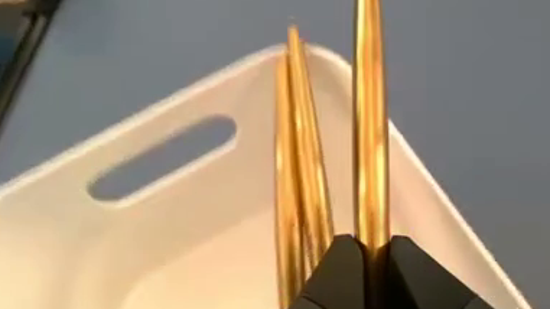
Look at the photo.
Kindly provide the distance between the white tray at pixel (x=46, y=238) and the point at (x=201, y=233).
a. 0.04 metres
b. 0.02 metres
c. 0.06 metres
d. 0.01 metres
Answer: c
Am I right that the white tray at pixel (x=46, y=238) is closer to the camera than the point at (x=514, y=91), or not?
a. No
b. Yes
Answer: b
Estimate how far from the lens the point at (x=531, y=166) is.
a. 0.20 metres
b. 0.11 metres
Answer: a
